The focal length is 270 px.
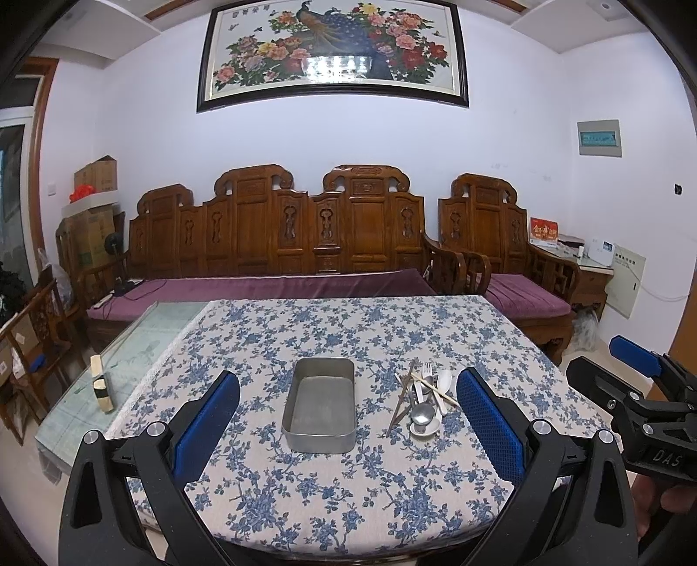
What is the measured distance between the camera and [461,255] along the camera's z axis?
41.89 inches

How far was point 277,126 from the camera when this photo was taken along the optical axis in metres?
1.386

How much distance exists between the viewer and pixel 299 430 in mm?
440

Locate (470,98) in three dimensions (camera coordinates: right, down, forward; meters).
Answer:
(0.834, -1.348, 1.308)

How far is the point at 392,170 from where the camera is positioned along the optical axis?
149.1 cm

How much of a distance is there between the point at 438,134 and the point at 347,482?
5.930 ft

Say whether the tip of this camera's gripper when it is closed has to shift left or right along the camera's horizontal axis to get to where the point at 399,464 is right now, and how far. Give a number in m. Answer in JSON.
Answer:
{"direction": "right", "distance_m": 0.084}

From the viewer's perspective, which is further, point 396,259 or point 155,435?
point 396,259

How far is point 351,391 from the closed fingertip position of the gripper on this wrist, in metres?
0.442

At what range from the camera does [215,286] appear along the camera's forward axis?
1.400 meters

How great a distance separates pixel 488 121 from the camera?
1366 mm

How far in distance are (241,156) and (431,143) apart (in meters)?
1.212

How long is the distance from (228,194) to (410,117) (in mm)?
1258

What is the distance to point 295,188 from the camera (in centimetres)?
154.0

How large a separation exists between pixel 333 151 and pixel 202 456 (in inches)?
66.13

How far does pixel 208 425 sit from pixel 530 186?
2166 mm

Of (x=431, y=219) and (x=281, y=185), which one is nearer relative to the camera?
(x=281, y=185)

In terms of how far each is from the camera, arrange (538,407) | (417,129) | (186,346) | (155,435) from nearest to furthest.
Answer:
(155,435), (538,407), (186,346), (417,129)

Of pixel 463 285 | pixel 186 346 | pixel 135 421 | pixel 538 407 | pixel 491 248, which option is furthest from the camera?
pixel 491 248

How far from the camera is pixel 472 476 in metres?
0.330

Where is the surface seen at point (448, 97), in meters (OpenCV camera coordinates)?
(0.658, -1.305, 1.307)

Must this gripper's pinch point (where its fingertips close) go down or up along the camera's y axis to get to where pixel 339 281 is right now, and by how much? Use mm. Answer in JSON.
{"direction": "up", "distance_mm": 114}

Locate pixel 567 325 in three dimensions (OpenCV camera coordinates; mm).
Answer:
(1236, 167, 1126)

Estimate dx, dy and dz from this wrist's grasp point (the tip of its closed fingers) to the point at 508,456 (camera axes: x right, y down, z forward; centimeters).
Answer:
(5.2, 1.7, -6.7)

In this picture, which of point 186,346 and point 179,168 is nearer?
point 186,346

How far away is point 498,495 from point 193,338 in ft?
2.764

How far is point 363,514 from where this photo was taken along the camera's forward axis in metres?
0.288
